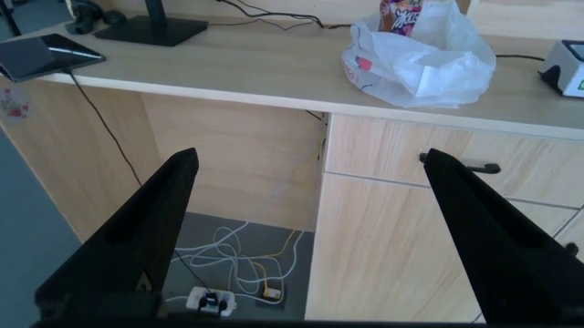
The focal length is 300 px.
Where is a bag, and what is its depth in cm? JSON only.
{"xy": [420, 59], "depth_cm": 37.4}
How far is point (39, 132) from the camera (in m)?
0.703
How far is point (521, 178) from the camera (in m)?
0.464
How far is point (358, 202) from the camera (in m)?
0.560
